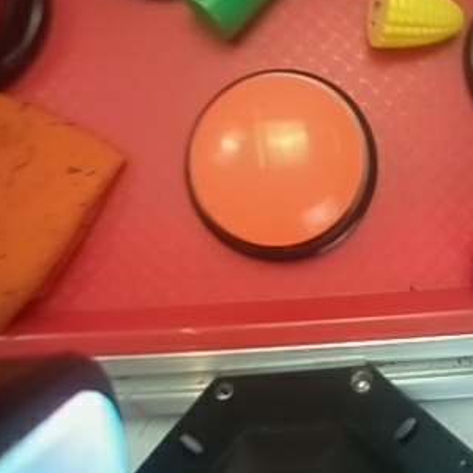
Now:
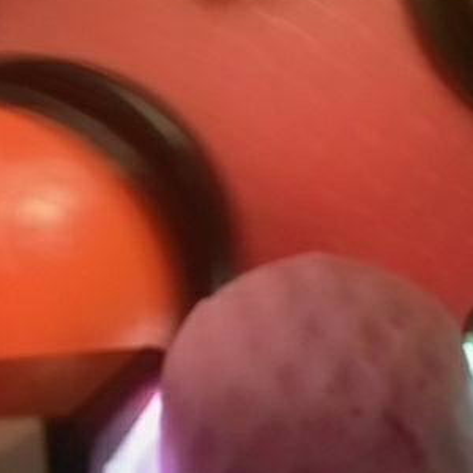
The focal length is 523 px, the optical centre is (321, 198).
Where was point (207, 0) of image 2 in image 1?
[380, 63]
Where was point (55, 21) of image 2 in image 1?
[307, 61]
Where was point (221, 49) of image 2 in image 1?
[383, 85]
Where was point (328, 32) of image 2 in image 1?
[432, 85]
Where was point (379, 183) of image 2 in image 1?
[448, 156]
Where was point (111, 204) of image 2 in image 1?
[357, 128]
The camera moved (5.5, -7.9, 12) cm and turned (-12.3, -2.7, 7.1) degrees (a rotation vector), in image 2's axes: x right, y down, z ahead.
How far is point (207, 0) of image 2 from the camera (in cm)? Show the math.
In image 1: (380, 63)
Lens distortion: small
Without the rotation = (380, 63) rotated by (12.3, 2.7, -7.1) degrees = (385, -76)
Parallax in x = 385 - 207 = 178 px
Pixels from centre = 385 - 321 = 64 px
Depth = (focal length × move right - pixels from centre × move ahead) / parallax = (523 × 5.5 - 64 × 12) / 178 = (2876.5 - 768) / 178 = 2108.5 / 178 = 11.8 cm
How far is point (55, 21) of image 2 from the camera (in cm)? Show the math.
In image 1: (307, 61)
Lens distortion: too large to triangulate
Depth ≈ 11.7 cm
